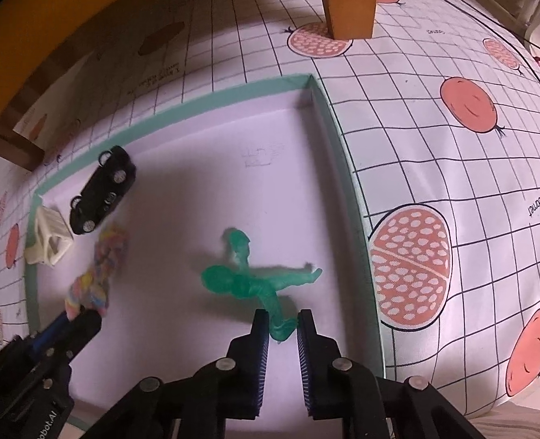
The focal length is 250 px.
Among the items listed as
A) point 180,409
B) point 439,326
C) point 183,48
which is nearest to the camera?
point 180,409

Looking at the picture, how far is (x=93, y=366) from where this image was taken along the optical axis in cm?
14.6

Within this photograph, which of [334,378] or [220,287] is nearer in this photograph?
[334,378]

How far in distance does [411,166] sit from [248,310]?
0.135 metres

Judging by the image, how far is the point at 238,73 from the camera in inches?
7.55

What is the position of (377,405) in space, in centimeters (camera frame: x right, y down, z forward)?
(3.0, 5.0, 5.0)

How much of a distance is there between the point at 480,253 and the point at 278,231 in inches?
5.28

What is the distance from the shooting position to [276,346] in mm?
128

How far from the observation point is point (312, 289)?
133 millimetres

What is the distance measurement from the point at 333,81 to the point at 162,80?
0.168 m

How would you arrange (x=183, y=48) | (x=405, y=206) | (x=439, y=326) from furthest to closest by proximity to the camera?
(x=183, y=48)
(x=405, y=206)
(x=439, y=326)

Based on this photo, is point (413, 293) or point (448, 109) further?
point (448, 109)

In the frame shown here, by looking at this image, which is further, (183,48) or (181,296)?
(183,48)

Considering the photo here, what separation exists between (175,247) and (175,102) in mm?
132

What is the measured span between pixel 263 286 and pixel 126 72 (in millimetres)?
311

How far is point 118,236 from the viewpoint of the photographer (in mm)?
167

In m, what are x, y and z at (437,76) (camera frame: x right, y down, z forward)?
(0.146, -0.135, 0.159)

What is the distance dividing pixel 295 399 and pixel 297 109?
0.188 m

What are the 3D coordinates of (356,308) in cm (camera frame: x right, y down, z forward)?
(4.7, 4.7, 12.3)

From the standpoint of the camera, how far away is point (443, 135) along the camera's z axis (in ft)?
0.471

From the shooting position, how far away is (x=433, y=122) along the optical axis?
148 millimetres

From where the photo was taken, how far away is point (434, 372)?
104 mm

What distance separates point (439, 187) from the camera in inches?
5.18
